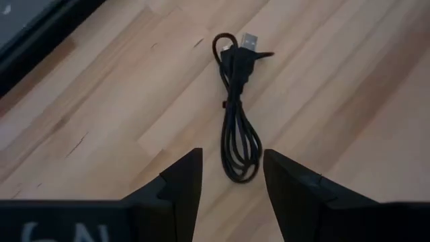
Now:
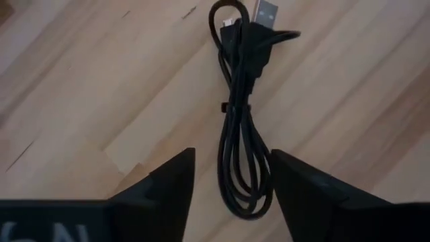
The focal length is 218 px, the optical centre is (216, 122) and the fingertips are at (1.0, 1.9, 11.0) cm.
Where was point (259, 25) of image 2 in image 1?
[245, 48]
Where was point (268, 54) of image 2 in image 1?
[252, 66]
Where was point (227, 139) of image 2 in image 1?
[227, 128]
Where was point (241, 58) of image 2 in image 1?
[234, 70]
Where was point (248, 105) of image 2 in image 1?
[240, 101]
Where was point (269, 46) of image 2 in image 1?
[253, 61]
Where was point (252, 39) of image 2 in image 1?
[241, 58]
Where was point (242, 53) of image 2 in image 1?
[235, 67]
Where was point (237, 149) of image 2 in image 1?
[234, 134]
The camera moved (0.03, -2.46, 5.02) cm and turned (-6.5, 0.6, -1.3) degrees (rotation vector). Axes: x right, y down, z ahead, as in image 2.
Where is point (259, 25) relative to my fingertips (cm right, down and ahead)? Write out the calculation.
Same point in image 1: (245, 48)
Lens distortion: small
Without the rotation = (245, 48) rotated by (6.5, -0.6, 1.3) degrees = (246, 20)
Disparity in x = 246 - 259 = -13 px
Pixels from centre = 246 - 216 = 30 px
Depth = (focal length * move right - pixels from centre * move ahead) / disparity = (218 * 0.03 - 30 * 5.02) / (-13) = (6.54 - 150.6) / (-13) = -144.06 / (-13) = 11.1 cm
Right of the camera = (x - centre x) * depth / focal length = (259 - 216) * 11.1 / 218 = 2.2 cm
Down from the camera = (y - centre y) * depth / focal length = (25 - 122) * 11.1 / 218 = -4.9 cm
Offset = (right, down, depth) - fingertips = (2.2, -4.9, 11.1) - (1.0, 1.9, 11.0) = (1.2, -6.8, 0.1) cm
Between the fingers? no
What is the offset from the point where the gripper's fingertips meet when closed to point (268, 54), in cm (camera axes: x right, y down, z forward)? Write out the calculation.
Same point in image 1: (252, 66)
Lens distortion: small
Without the rotation = (252, 66) rotated by (6.5, -0.6, 1.3) degrees = (253, 40)
Disparity in x = 253 - 268 = -15 px
Pixels from centre = 253 - 216 = 37 px
Depth = (focal length * move right - pixels from centre * move ahead) / disparity = (218 * 0.03 - 37 * 5.02) / (-15) = (6.54 - 185.74) / (-15) = -179.2 / (-15) = 11.9 cm
Right of the camera = (x - centre x) * depth / focal length = (268 - 216) * 11.9 / 218 = 2.8 cm
Down from the camera = (y - centre y) * depth / focal length = (54 - 122) * 11.9 / 218 = -3.7 cm
Offset = (right, down, depth) - fingertips = (2.8, -3.7, 11.9) - (1.0, 1.9, 11.0) = (1.8, -5.6, 0.9) cm
Between the fingers? no
